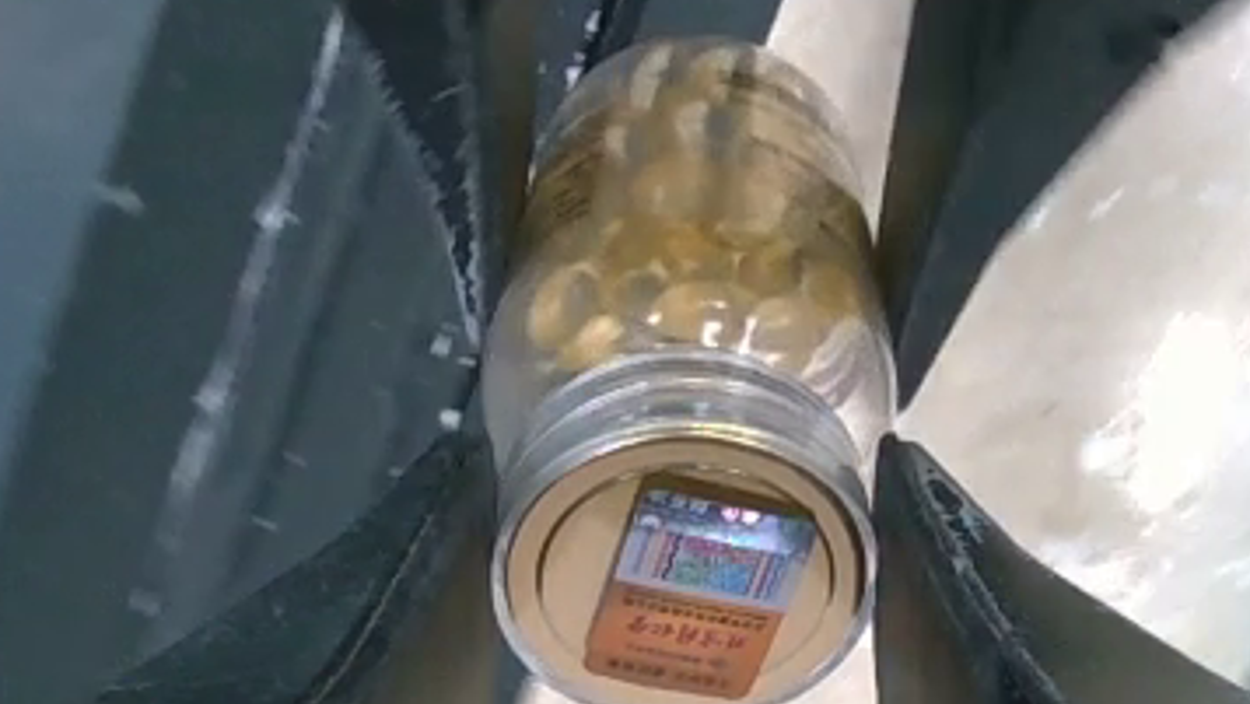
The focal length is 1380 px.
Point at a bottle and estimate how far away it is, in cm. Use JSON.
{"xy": [688, 369], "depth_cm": 14.1}
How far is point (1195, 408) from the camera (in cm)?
31.8
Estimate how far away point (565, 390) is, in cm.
14.6
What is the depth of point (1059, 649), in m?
0.09
